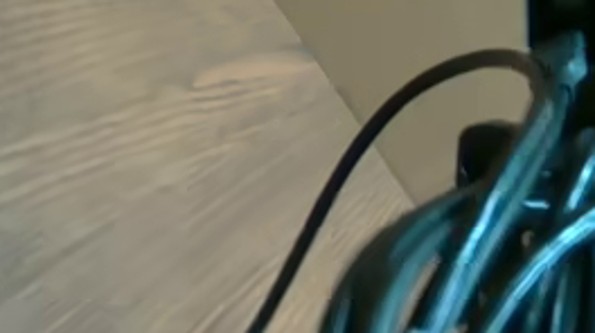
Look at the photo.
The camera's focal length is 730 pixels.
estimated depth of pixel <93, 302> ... 458 mm.
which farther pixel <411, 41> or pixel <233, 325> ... Pixel <411, 41>.
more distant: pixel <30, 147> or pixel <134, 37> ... Pixel <134, 37>.
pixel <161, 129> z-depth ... 588 mm.
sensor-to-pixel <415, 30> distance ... 811 mm.
